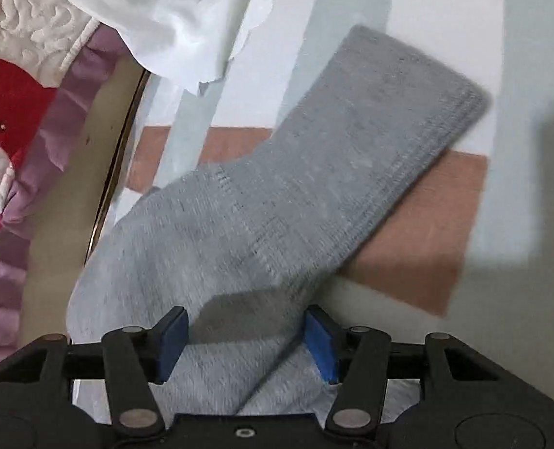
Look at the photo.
what depth is the point at (316, 242) at
Report lengths in m. Tell me briefly.
Answer: 0.143 m.
Is the point at (515, 275) at a shallower depth than the point at (427, 124)? (yes/no)
Answer: yes
What's the depth of the point at (447, 175) in this frame (m)? Tell me briefly.
Answer: Somewhere near 0.131 m.
depth of the point at (302, 284)
Report lengths in m. Answer in a sentence.
Answer: It's roughly 0.140 m from the lens.
